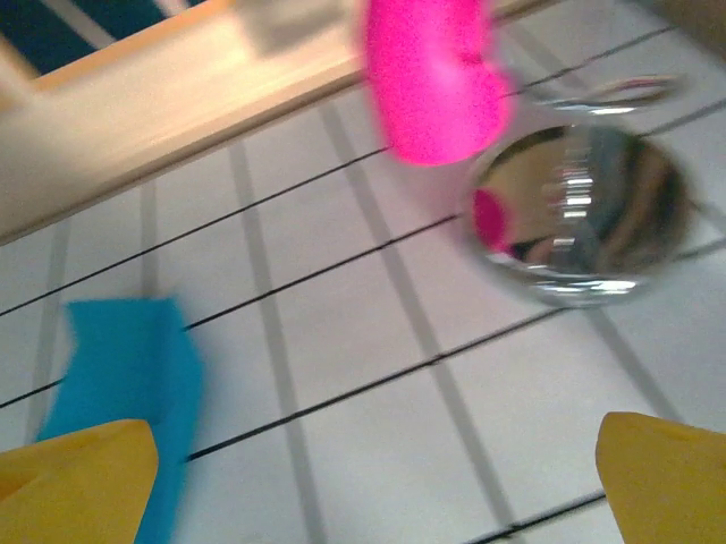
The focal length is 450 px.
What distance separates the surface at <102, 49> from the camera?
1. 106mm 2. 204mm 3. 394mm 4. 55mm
3. 394mm
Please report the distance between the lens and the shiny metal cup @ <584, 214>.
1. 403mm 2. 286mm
2. 286mm
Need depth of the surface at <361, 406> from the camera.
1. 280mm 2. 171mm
1. 280mm
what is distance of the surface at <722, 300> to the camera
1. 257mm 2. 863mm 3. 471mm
1. 257mm
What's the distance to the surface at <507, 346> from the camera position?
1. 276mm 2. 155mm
1. 276mm
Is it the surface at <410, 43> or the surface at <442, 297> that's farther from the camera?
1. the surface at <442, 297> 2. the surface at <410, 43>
1. the surface at <442, 297>
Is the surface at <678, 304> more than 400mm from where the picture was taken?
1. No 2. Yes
1. No
